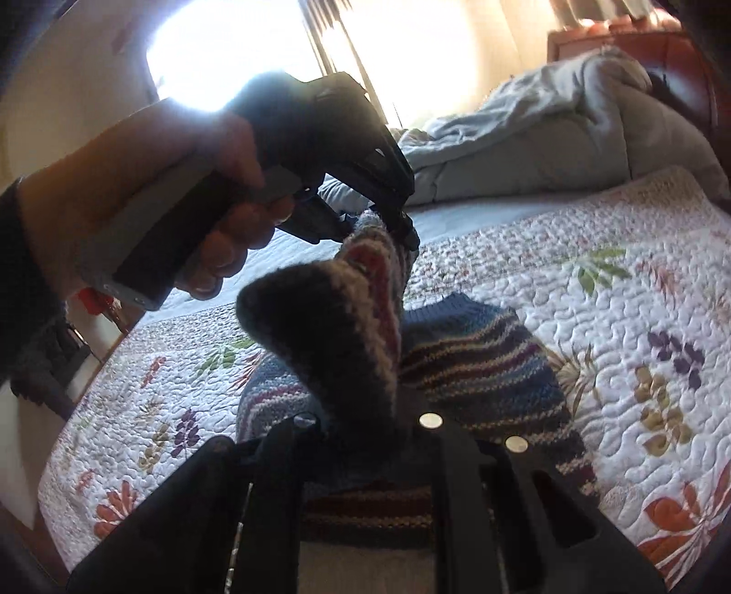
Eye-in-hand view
The surface at x=574, y=416 is at a depth of 16.5cm.
The surface at x=493, y=87 sits 130.9cm from the camera.
The depth of the surface at x=473, y=83 is 131.0cm.
Of the surface at x=514, y=319 and the surface at x=538, y=170, the one with the larger depth is the surface at x=538, y=170.
Of the surface at x=477, y=458 and the surface at x=594, y=241, the camera is closer to the surface at x=477, y=458.
